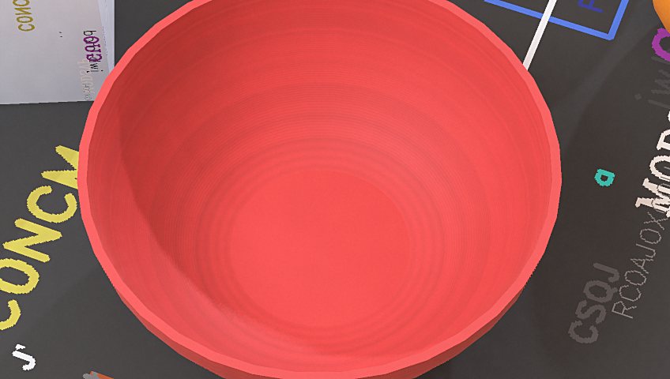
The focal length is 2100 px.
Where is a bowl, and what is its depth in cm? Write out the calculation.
Location: (319, 185)
Edge pixels: (78, 189), (560, 189)
Size in the image = 560 - 78 = 482 px
True size ≈ 15.2 cm
Distance from the camera = focal length · true size / size in the image = 2100 · 15.2 / 482 = 66.2 cm
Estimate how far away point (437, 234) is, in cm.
71.1
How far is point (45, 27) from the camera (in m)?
0.705
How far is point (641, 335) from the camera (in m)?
0.698
